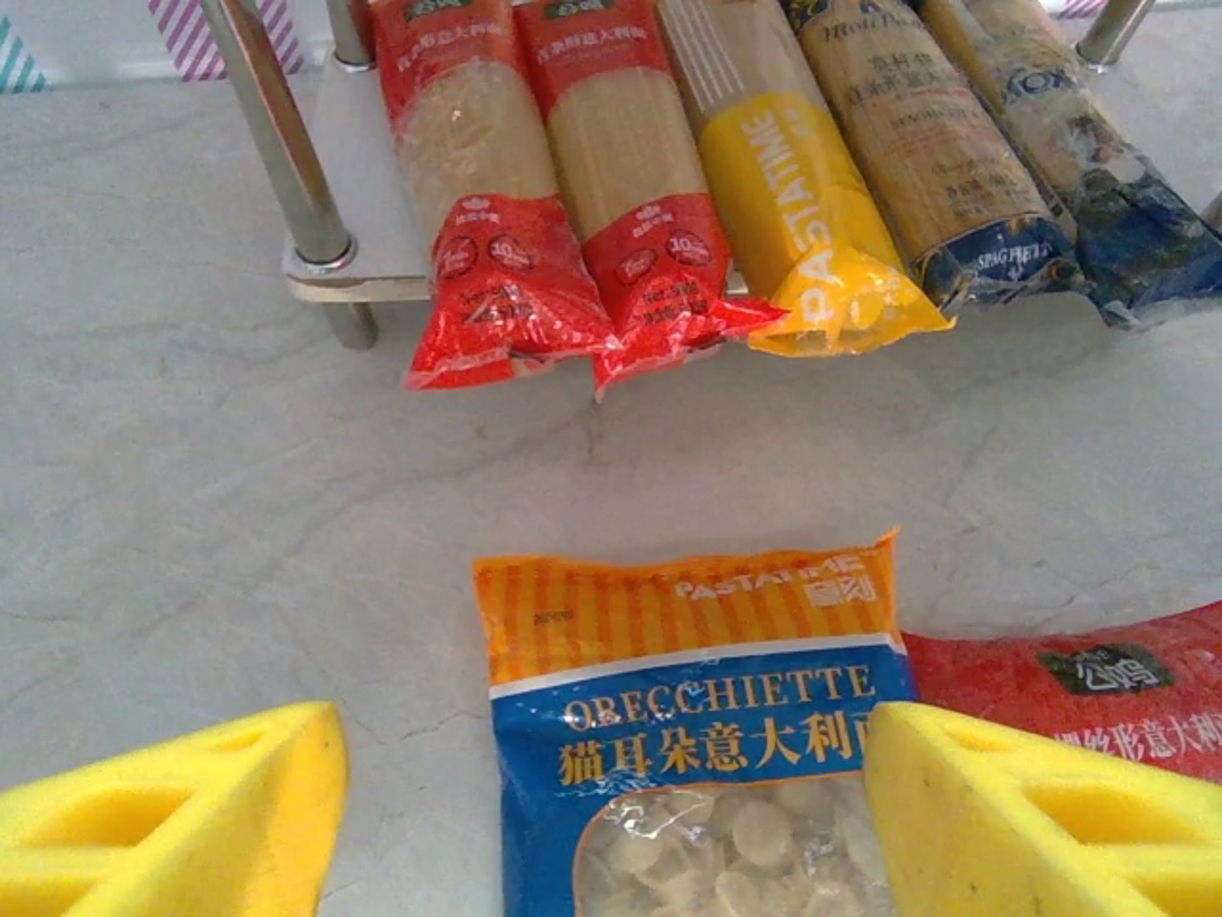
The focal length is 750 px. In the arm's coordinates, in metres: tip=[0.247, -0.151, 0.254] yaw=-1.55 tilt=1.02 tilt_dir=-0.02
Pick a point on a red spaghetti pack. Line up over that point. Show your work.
Red spaghetti pack: at (516, 295)
Spot straight below the gripper: (566, 867)
Gap right in the image ≈ -0.025 m
Gap up in the image ≈ 0.190 m
Image right, in the arm's axes = (cos(yaw), sin(yaw)) = (cos(-1.55), sin(-1.55)) = (0.021, -1.000)
Image up, in the arm's axes = (-sin(yaw), cos(yaw)) = (1.000, 0.021)
Move = gap right × image right + gap up × image up = -0.025 × (0.021, -1.000) + 0.190 × (1.000, 0.021) = (0.189, 0.029) m
Target = tip + move = (0.247, -0.151) + (0.189, 0.029) = (0.436, -0.122) m
Distance to move = √(0.189² + 0.029²) = 0.191 m
Lined up before moving (within 0.02 m)? 0.191 ≥ 0.02, so no
